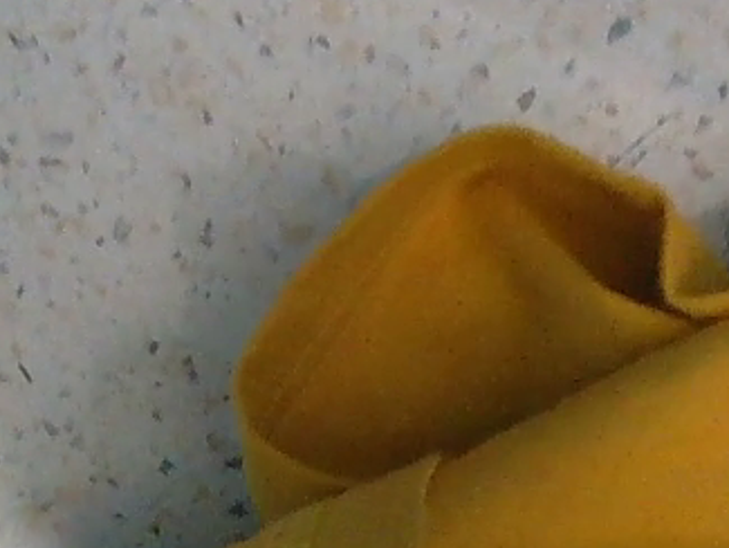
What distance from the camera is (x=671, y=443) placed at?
0.118 m

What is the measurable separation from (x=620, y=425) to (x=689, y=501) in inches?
0.58

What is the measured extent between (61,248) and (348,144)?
0.049 m

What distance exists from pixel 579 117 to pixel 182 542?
0.097 m

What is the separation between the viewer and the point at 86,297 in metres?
0.139

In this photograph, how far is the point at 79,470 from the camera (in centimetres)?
14.1

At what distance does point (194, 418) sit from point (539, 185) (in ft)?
0.217

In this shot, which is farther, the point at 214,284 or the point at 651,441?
the point at 214,284

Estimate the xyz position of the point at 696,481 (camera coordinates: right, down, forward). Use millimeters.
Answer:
(45, 29, 119)

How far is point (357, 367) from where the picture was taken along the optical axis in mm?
139

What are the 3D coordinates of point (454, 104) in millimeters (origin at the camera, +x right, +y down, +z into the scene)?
(14, -27, 144)

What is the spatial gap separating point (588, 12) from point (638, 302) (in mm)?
48

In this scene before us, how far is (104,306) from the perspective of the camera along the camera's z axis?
0.459 ft

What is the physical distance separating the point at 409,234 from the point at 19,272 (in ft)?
0.205

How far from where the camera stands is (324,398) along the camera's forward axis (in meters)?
0.138

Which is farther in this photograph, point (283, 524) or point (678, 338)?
point (678, 338)

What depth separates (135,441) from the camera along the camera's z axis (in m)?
0.142

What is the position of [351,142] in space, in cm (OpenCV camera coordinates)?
(-0.2, -2.1, 14.3)

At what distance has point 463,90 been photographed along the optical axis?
5.68 inches

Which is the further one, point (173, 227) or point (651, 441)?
point (173, 227)

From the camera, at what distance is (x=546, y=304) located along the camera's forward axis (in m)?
0.134
